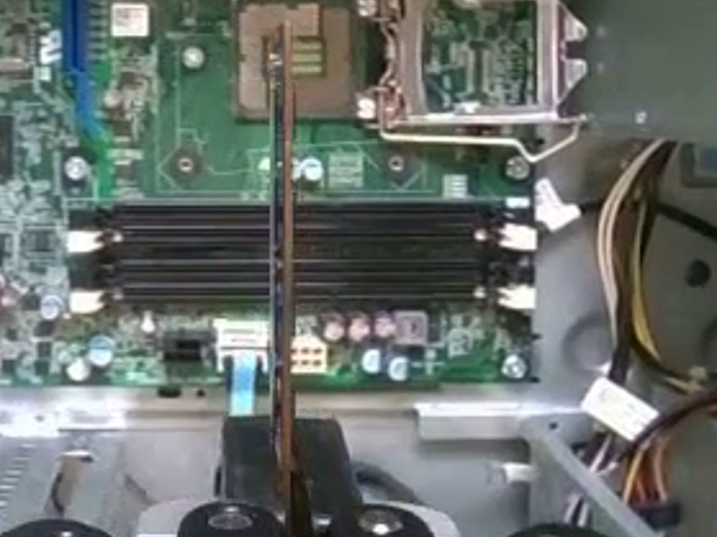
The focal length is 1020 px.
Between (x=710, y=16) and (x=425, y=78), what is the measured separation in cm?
11.8

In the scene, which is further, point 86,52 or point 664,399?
point 664,399

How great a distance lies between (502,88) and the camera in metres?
0.365

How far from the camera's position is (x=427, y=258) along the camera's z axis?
36.5cm

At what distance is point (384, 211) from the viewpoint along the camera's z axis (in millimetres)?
361

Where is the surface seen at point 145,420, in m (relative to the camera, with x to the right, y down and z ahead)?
(-0.081, 0.057, 0.381)

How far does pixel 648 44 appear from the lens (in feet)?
0.971

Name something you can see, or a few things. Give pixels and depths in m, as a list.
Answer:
- motherboard [158,34]: 0.344 m

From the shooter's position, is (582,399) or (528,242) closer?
(528,242)

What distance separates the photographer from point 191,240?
35.3 cm

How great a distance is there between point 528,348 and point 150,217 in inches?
5.67

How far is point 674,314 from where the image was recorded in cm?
39.8

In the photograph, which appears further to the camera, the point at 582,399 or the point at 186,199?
the point at 582,399

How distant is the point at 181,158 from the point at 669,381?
18.8cm

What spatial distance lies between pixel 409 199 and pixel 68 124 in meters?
0.124

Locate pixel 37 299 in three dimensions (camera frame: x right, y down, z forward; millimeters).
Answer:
(-115, 11, 353)

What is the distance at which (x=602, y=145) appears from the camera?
0.384 metres

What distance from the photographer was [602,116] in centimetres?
33.2
